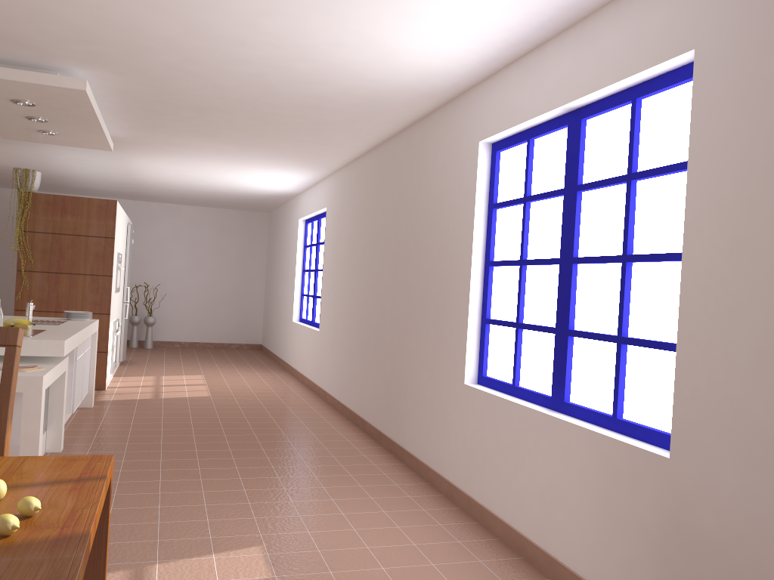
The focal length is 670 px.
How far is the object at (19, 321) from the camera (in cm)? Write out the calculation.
Endpoints: (3, 324), (32, 322)
Actual size ≈ 21.0 cm
Apparent size = √((32 − 3)² + (324 − 322)²) = 29 px
Depth = focal length × actual size ÷ apparent size = 670 × 21.0 ÷ 29 = 485.2 cm
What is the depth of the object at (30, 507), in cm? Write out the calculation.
Endpoints: (17, 506), (41, 506)
Actual size ≈ 4.9 cm
Apparent size = 41 − 17 = 24 px
Depth = focal length × actual size ÷ apparent size = 670 × 4.9 ÷ 24 = 136.8 cm
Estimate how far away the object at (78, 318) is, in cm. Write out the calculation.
Endpoints: (66, 320), (92, 317)
Actual size ≈ 23.3 cm
Apparent size = √((92 − 66)² + (320 − 317)²) = 26 px
Depth = focal length × actual size ÷ apparent size = 670 × 23.3 ÷ 26 = 600.4 cm
